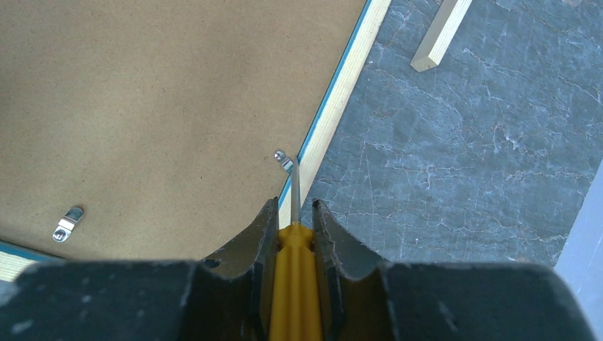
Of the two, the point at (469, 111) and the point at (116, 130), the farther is the point at (469, 111).
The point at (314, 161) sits 22.5 cm from the camera.
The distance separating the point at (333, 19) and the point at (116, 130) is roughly 16.8 cm.
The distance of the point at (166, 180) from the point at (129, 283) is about 18.0 cm.
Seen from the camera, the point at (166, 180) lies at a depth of 19.9 cm.
